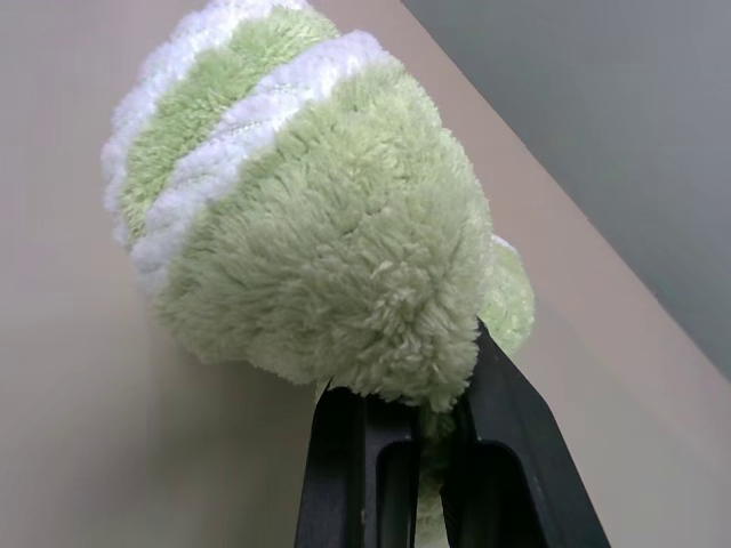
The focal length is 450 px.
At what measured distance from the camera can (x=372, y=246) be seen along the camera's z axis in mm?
59

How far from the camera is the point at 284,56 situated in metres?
0.082

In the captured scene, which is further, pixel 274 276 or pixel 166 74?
pixel 166 74

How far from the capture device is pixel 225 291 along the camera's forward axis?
2.46 inches

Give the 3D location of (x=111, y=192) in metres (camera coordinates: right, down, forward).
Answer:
(-0.047, -0.016, 0.083)

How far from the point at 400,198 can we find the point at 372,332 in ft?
0.061

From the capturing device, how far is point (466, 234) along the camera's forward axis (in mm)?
65

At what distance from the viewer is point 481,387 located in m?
0.064

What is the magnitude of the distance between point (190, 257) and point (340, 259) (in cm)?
2.2

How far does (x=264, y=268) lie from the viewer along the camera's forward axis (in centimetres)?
6.0

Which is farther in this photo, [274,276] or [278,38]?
[278,38]

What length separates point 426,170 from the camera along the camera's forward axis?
0.209 ft

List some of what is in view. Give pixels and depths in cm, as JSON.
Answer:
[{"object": "fluffy cloth", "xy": [307, 228], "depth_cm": 5.9}]

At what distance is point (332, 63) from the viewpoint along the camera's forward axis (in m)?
0.069

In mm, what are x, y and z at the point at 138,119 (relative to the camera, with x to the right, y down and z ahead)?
(-42, -29, 82)

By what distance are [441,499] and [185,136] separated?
76 millimetres
